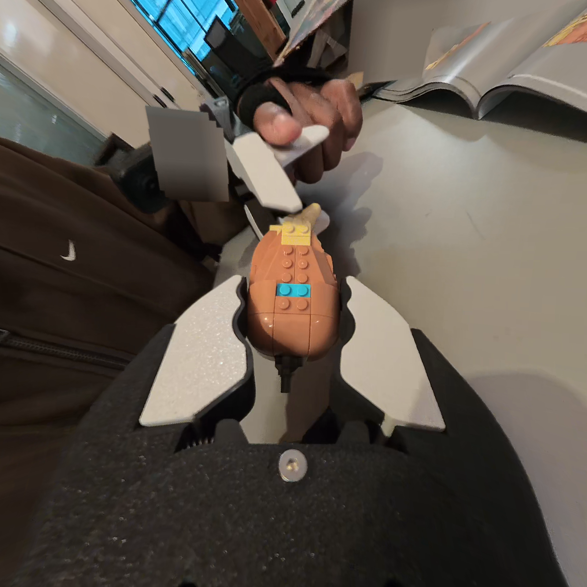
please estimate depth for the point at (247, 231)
approximately 36.4 cm
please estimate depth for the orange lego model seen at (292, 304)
approximately 11.1 cm
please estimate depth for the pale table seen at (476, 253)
approximately 14.6 cm
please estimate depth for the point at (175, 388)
approximately 6.9 cm
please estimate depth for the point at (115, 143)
approximately 65.8 cm
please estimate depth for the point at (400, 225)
approximately 19.1 cm
